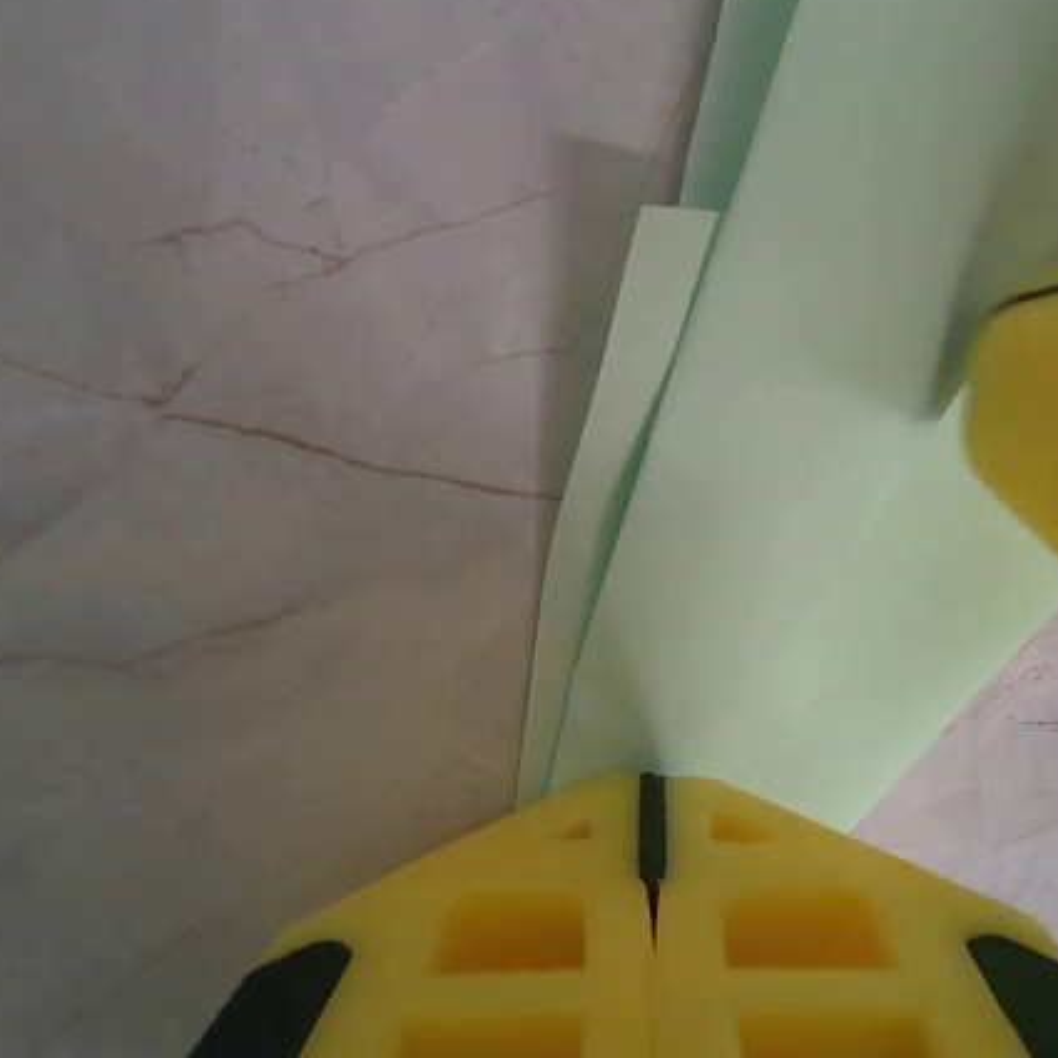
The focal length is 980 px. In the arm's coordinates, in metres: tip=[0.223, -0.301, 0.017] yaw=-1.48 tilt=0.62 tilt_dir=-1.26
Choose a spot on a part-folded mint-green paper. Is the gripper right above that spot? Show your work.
Part-folded mint-green paper: pixel (1039, 56)
Spot straight below the gripper: (638, 818)
Offset right in the image ≈ 0.046 m
Offset up in the image ≈ 0.070 m
Image right, in the arm's axes = (cos(yaw), sin(yaw)) = (cos(-1.48), sin(-1.48)) = (0.091, -0.996)
Image up, in the arm's axes = (-sin(yaw), cos(yaw)) = (0.996, 0.091)
Move = offset right × image right + offset up × image up = 0.046 × (0.091, -0.996) + 0.070 × (0.996, 0.091) = (0.074, -0.039) m
Goal = tip + move = (0.223, -0.301) + (0.074, -0.039) = (0.297, -0.340) m
Length of the move = √(0.074² + (-0.039)²) = 0.084 m
Lined up (within 0.02 m)? 0.084 ≥ 0.02, so no
